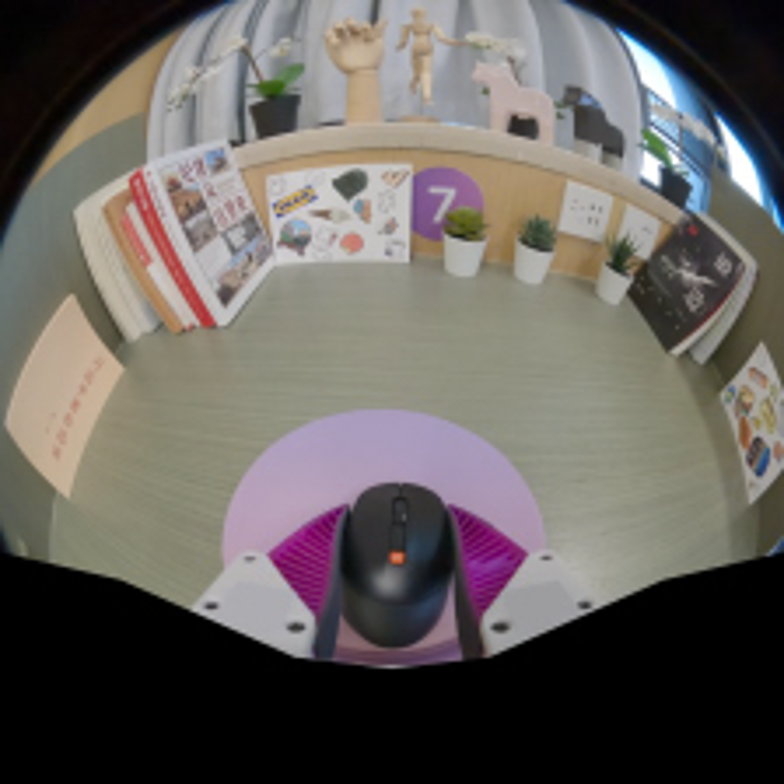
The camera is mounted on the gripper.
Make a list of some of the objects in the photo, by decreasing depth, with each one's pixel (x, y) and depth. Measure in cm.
- small potted succulent: [463, 229]; 35.7 cm
- round purple mouse pad: [435, 190]; 35.5 cm
- small potted succulent: [537, 239]; 35.2 cm
- small potted succulent: [614, 278]; 34.7 cm
- white wall socket: [586, 211]; 33.0 cm
- book: [197, 208]; 25.9 cm
- round purple mouse pad: [327, 463]; 22.5 cm

